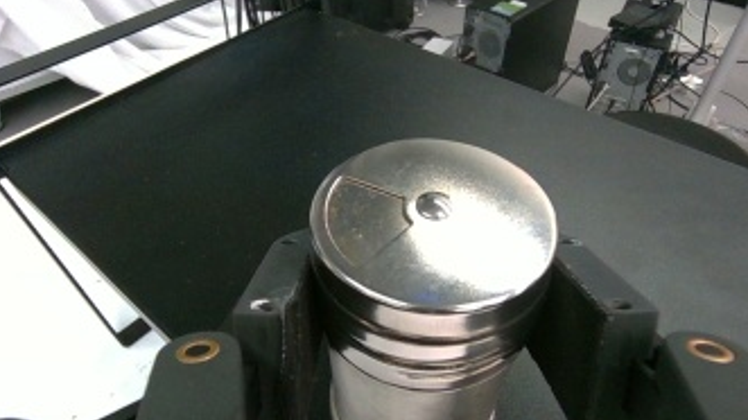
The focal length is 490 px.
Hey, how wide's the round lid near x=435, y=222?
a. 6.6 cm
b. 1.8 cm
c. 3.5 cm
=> c
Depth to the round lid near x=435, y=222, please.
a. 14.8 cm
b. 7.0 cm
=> b
